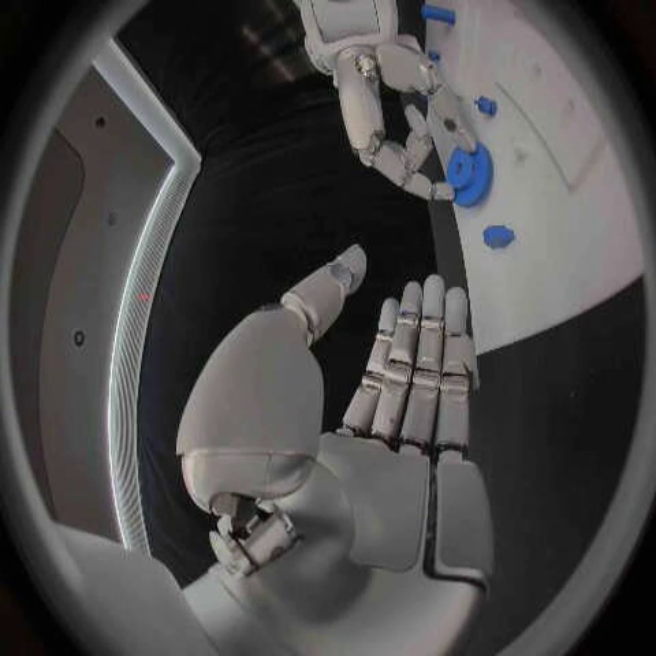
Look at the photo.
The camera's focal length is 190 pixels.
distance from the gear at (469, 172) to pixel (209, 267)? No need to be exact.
about 112 cm

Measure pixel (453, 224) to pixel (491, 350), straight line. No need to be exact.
about 20 cm

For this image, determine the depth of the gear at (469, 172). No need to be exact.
about 14 cm

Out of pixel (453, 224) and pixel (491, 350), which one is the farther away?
pixel (453, 224)

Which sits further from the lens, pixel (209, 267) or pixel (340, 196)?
pixel (209, 267)

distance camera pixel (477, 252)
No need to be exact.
about 17 cm

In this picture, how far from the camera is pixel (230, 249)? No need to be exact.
about 87 cm

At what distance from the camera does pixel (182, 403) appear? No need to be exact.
about 73 cm

